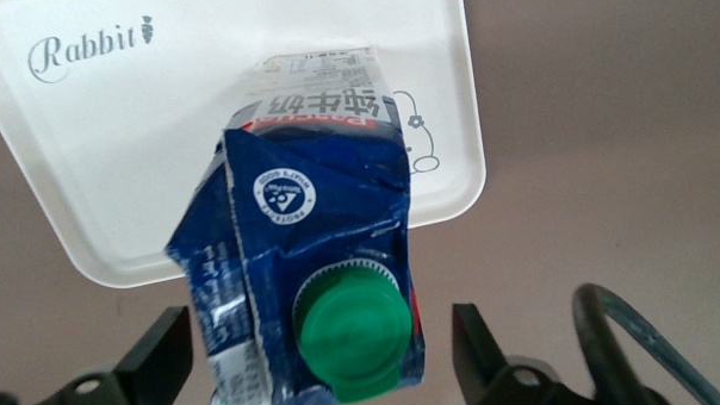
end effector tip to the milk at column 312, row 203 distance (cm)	6
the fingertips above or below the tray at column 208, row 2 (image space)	below
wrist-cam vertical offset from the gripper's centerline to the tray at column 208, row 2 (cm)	13 up
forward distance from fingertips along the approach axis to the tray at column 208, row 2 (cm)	13
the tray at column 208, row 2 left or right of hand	left
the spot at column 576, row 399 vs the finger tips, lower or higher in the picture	lower
